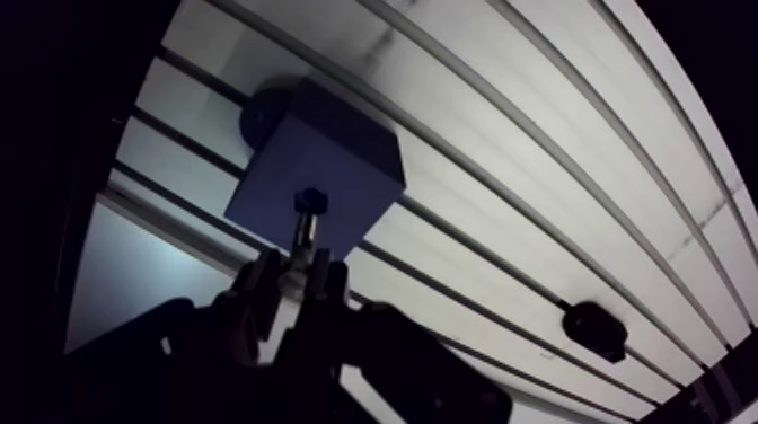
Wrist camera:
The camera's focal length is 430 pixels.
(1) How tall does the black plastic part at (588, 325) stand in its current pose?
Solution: About 1.5 in.
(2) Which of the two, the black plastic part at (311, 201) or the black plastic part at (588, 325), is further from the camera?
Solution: The black plastic part at (588, 325).
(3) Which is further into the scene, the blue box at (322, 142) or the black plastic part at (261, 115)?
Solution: The black plastic part.
